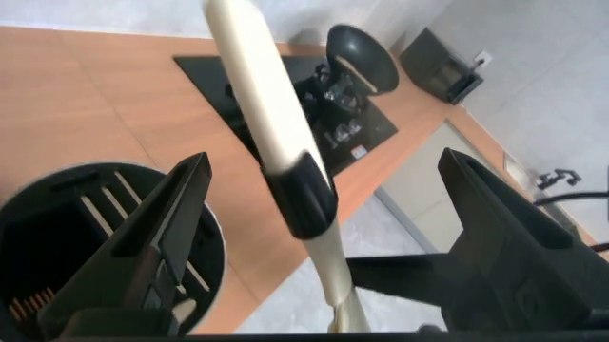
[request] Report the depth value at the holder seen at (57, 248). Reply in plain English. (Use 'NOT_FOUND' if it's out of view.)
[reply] Somewhere near 7.2 inches.
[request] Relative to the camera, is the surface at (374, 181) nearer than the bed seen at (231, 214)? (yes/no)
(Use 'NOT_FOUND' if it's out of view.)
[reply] NOT_FOUND
